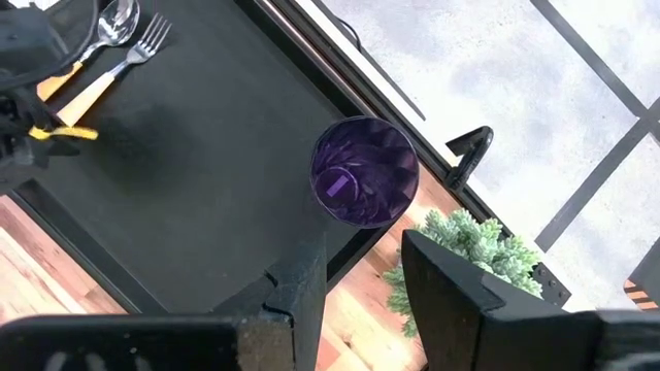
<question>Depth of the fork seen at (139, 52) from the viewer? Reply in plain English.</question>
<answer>41 cm from the camera.</answer>
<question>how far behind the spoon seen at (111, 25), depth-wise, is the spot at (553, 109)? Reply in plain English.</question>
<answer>Just about 105 cm.</answer>
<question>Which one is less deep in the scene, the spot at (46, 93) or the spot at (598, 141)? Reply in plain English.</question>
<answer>The spot at (46, 93) is nearer the lens.</answer>
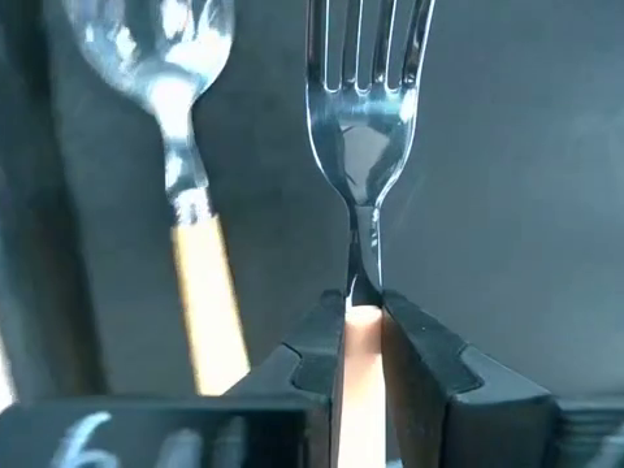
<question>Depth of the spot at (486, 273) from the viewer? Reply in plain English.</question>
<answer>18 cm from the camera.</answer>
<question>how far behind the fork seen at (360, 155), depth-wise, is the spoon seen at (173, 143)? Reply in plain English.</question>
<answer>Just about 4 cm.</answer>
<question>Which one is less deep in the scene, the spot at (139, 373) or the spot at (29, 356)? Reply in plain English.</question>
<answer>The spot at (29, 356) is nearer the lens.</answer>
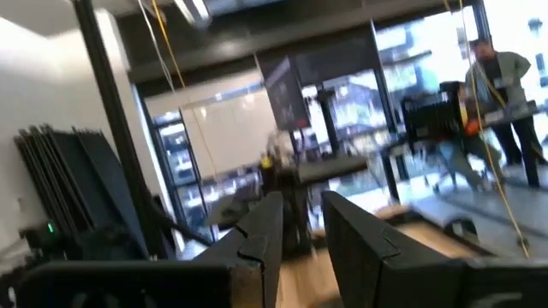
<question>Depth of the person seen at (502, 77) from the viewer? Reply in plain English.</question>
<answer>319 cm from the camera.</answer>
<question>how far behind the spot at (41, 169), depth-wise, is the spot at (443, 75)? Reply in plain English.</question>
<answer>Just about 102 cm.</answer>
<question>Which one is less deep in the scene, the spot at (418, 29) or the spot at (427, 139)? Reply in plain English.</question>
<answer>The spot at (427, 139) is nearer the lens.</answer>
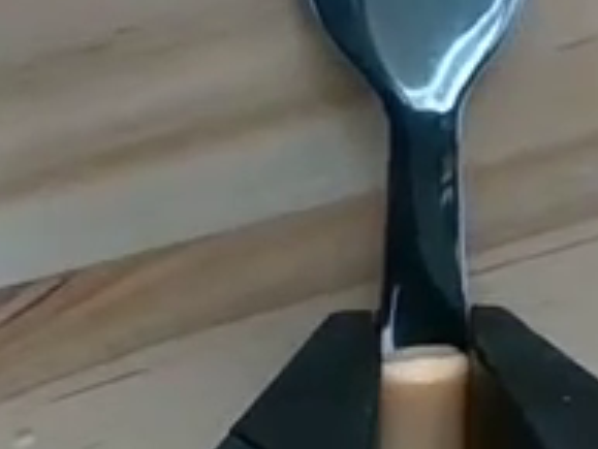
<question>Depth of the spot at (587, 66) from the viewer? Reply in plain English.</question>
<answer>8 cm from the camera.</answer>
